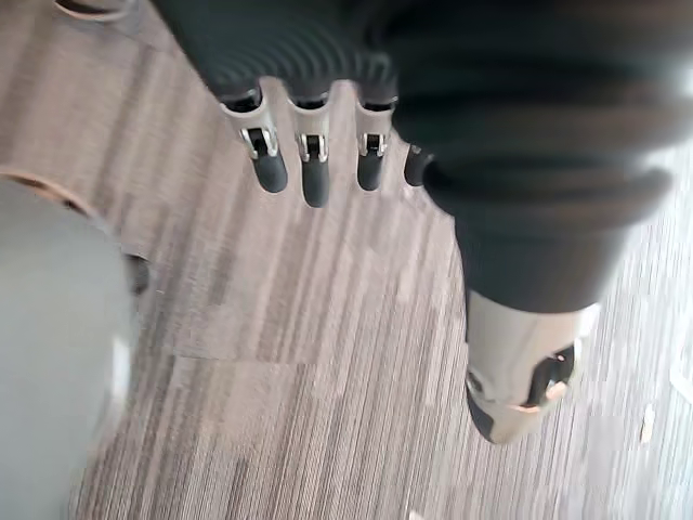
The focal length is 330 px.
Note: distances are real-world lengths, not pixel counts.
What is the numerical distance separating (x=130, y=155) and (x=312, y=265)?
34.3cm

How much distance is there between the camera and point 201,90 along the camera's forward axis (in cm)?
54.7

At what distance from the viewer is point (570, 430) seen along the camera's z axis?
4.140 feet

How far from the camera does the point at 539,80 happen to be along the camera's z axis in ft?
0.20

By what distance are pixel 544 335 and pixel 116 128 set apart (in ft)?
2.03

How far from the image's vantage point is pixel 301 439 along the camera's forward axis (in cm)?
66.4

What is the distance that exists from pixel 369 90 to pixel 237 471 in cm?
68.1

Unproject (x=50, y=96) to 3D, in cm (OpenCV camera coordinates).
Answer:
(-41.8, -23.7, 45.2)

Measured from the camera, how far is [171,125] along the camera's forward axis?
0.53 m

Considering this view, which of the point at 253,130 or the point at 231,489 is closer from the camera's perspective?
the point at 253,130

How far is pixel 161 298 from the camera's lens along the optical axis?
1.733 ft

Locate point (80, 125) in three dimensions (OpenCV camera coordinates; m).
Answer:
(-0.388, -0.204, 0.469)

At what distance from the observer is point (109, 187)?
0.49 metres

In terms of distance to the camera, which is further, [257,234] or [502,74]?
[257,234]

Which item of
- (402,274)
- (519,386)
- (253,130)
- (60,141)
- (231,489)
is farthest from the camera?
(402,274)

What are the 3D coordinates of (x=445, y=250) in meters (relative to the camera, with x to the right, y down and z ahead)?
(0.240, -0.048, 0.860)

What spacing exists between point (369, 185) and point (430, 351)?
720 mm

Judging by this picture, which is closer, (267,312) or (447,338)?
(267,312)

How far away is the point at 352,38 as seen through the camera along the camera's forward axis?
0.09 meters

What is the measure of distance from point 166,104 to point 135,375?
427mm

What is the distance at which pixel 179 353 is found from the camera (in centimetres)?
54.4

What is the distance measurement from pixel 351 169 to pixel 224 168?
0.847ft

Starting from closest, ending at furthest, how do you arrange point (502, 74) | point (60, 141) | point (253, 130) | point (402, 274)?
point (502, 74) < point (253, 130) < point (60, 141) < point (402, 274)
